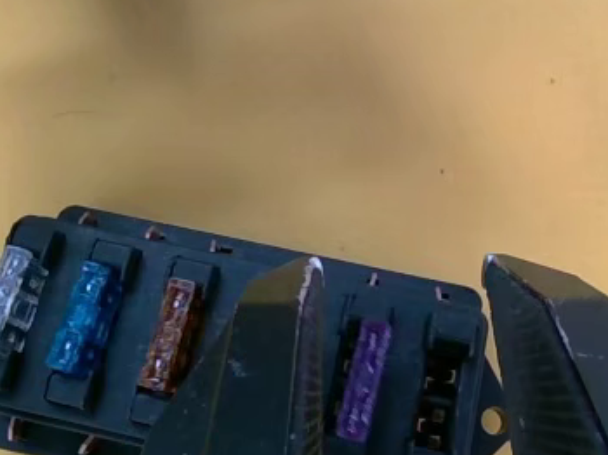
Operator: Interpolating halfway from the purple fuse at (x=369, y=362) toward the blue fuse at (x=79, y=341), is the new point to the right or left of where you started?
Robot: left
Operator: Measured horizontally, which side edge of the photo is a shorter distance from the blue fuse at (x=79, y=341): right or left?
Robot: left
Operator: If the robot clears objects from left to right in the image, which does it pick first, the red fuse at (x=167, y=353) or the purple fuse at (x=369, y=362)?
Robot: the red fuse
